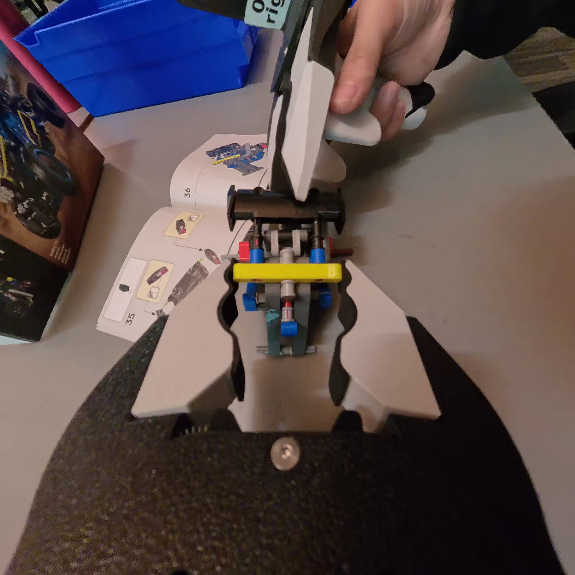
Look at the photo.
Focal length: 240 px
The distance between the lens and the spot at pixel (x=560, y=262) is 15.7 centimetres.
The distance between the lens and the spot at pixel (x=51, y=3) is 205.2 centimetres.
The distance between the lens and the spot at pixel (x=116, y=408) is 6.2 centimetres.
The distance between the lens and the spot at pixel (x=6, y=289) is 18.5 centimetres.
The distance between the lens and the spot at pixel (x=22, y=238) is 20.1 centimetres.
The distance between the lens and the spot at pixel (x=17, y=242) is 19.7 centimetres.
